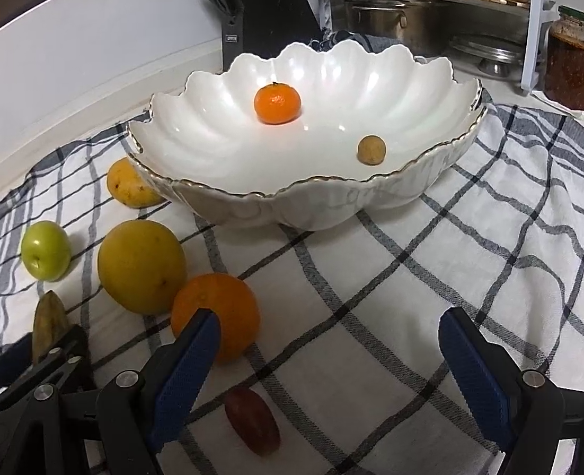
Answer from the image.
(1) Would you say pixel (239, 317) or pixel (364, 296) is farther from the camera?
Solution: Pixel (364, 296)
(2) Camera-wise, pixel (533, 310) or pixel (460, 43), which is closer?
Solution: Pixel (533, 310)
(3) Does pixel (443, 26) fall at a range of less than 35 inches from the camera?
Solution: Yes
